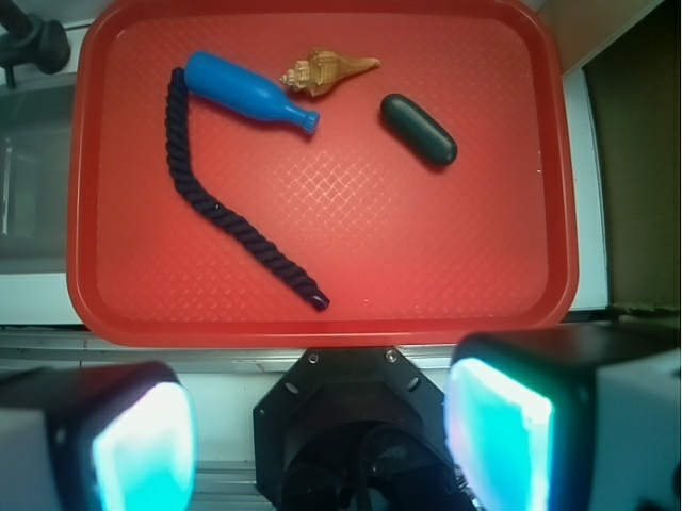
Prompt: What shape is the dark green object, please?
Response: It is an elongated capsule shape with rounded ends.

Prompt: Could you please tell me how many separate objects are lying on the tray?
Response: Four objects

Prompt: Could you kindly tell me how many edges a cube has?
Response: A cube has twelve edges.

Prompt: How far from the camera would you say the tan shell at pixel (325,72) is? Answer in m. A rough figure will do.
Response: 0.26 m

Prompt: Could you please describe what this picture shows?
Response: A red tray holds a blue bottle-shaped object, a tan seashell, a dark green capsule-shaped object and a dark twisted rope, with parts of some equipment visible in front of it.

